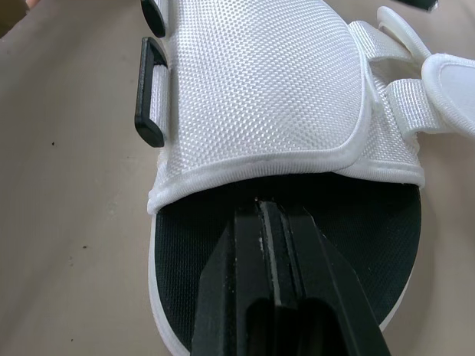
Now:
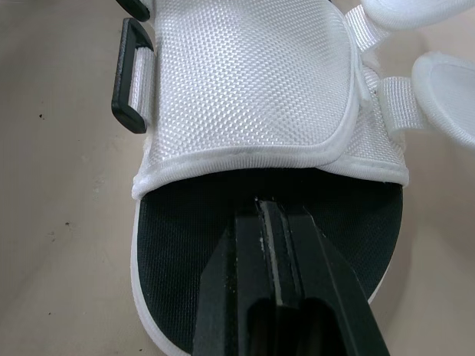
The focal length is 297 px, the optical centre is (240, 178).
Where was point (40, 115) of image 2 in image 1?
[53, 144]
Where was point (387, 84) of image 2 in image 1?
[396, 87]
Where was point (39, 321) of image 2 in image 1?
[60, 347]
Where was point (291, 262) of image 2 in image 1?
on the gripper
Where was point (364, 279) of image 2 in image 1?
[389, 286]
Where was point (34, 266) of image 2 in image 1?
[54, 291]
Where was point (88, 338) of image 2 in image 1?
out of view
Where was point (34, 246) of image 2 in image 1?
[52, 271]
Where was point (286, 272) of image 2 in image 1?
on the gripper
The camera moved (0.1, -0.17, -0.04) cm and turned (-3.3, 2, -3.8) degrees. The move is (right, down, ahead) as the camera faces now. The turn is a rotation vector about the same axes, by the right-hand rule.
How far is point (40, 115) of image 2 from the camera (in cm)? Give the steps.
Same point in image 1: (53, 144)
Lens distortion: small
With the camera's turn undone = (53, 144) rotated by (3.3, -2, 3.8) degrees = (40, 112)
Parallax in y = 112 - 115 = -3 px, too small to triangulate
Estimated depth ~ 14.1 cm
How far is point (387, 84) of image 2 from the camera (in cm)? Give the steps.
Same point in image 1: (396, 87)
Lens distortion: small
With the camera's turn undone = (396, 87) rotated by (3.3, -2, 3.8) degrees = (392, 80)
Parallax in x = 392 - 387 = 5 px, too small to triangulate
Estimated depth ~ 12.0 cm
